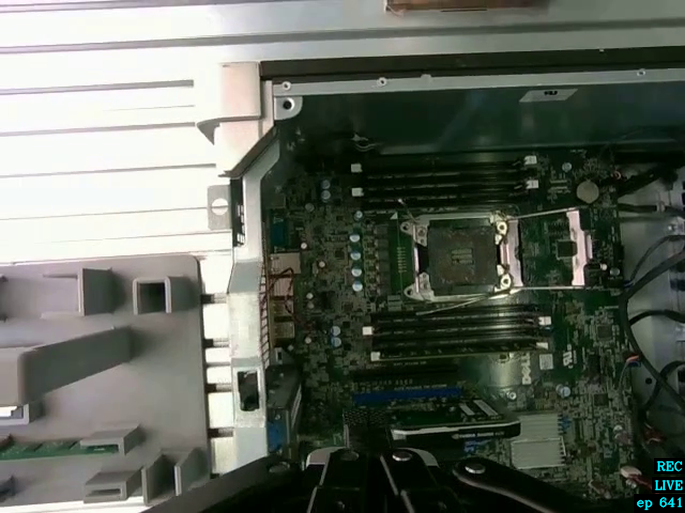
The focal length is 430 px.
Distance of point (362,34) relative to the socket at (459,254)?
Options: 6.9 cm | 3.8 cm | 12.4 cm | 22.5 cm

22.5 cm

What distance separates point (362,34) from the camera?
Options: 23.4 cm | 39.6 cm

39.6 cm

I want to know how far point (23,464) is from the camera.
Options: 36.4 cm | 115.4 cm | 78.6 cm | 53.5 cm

36.4 cm

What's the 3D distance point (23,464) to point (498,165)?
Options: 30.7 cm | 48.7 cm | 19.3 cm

48.7 cm

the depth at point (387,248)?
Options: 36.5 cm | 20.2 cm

36.5 cm

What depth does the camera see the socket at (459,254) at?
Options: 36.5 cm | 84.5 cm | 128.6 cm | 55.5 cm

36.5 cm

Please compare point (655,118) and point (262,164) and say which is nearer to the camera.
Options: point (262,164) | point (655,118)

point (262,164)

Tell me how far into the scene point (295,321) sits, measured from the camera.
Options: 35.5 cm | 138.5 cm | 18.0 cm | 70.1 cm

35.5 cm

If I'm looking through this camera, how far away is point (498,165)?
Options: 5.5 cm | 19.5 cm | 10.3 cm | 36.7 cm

36.7 cm

